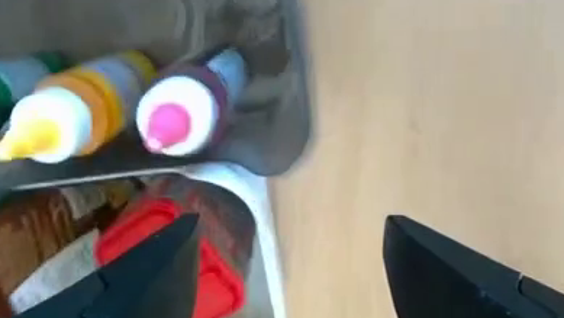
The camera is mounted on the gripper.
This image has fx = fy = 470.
Question: Imagine arms parked at each side of the frame. Which arm, right or left, would need to stretch more to reach the brown packet @ [28, 249]?
Answer: right

Question: With a dark bar growing down from the image's top, would the pink cap @ [174, 118] stay uncovered longer than the brown packet @ [28, 249]?
Answer: no

